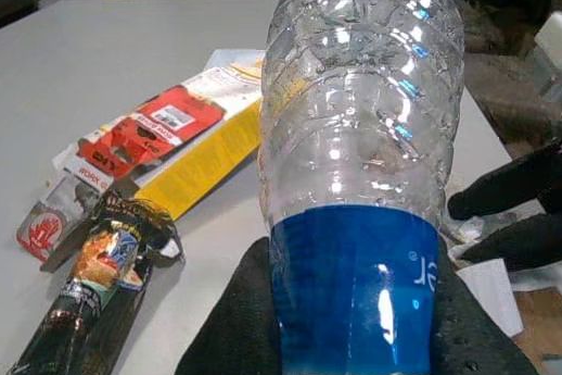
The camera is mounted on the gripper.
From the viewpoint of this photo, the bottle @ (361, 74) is 87 mm away.
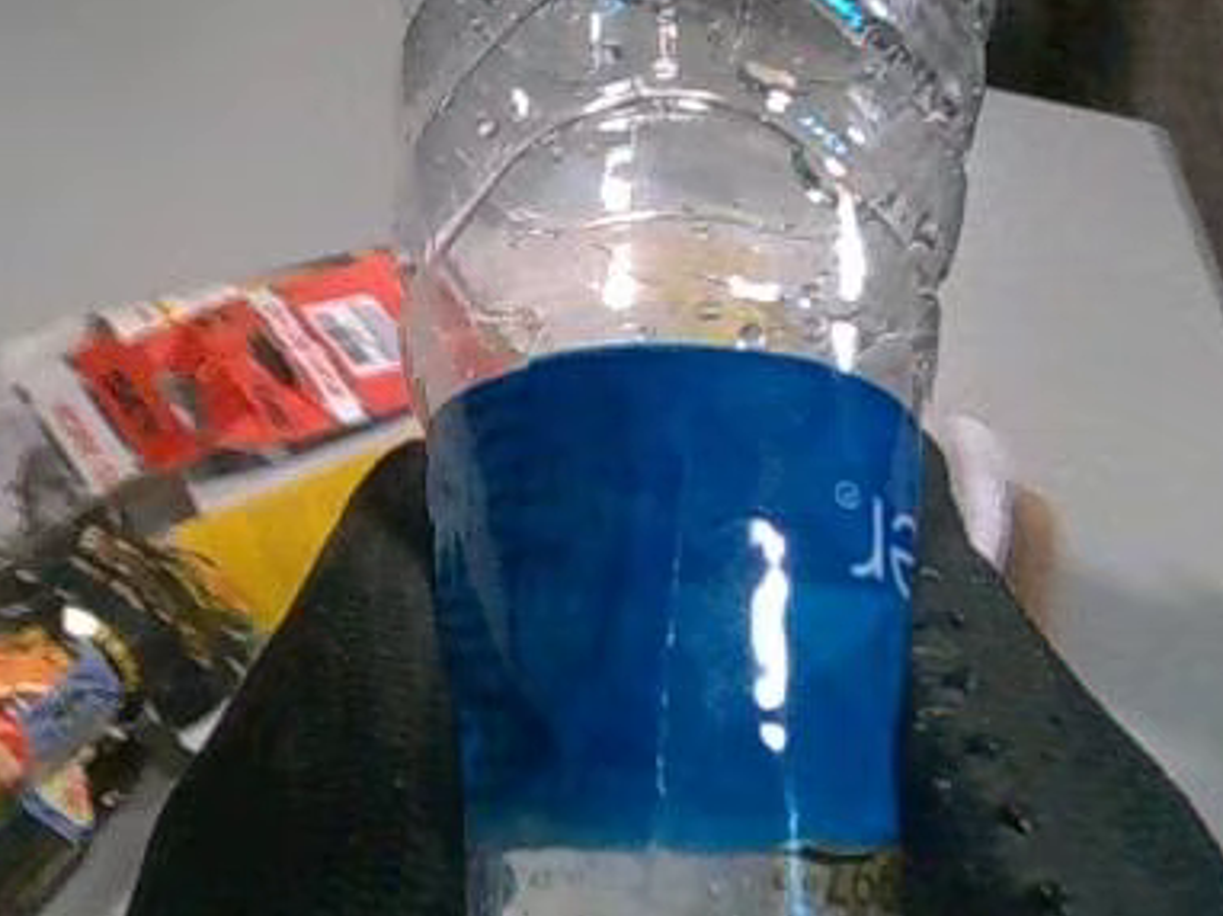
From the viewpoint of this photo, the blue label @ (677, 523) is 64 mm away.
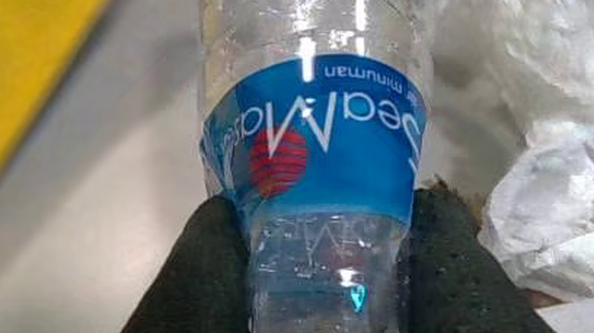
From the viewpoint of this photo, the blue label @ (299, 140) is 84 mm away.
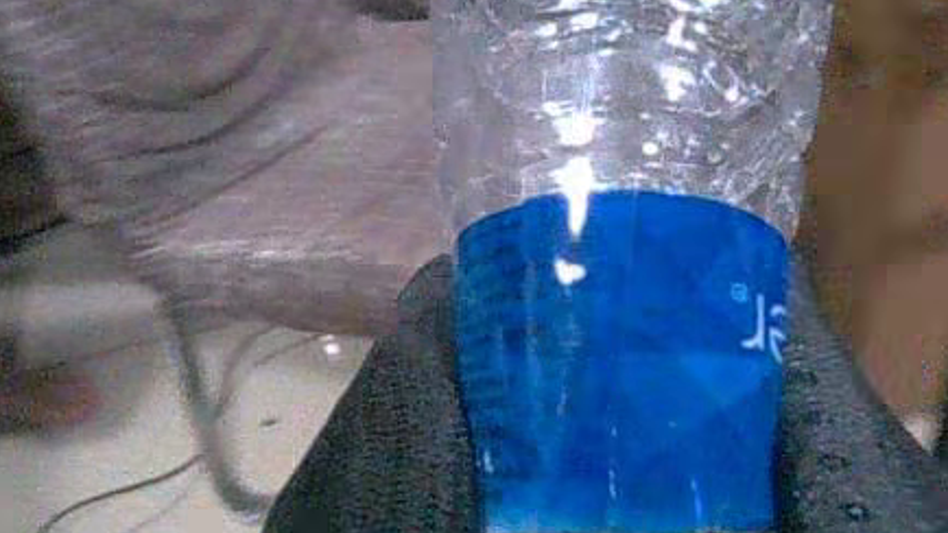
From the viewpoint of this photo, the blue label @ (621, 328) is 65 mm away.
